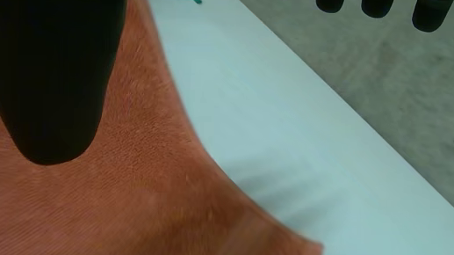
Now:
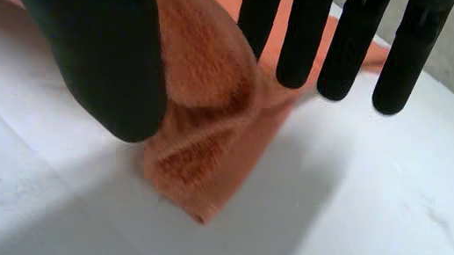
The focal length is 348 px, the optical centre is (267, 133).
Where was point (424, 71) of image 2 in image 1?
out of view
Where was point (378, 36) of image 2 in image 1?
out of view
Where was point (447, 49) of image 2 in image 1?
out of view
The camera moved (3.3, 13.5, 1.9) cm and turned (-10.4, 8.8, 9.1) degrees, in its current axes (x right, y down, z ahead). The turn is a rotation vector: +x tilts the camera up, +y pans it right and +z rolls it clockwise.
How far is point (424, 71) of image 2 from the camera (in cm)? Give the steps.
Match in image 1: out of view, so can't triangulate
Depth by eye ≈ 56.2 cm
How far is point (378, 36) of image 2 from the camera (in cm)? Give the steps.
Match in image 1: out of view, so can't triangulate
Depth by eye ≈ 57.0 cm
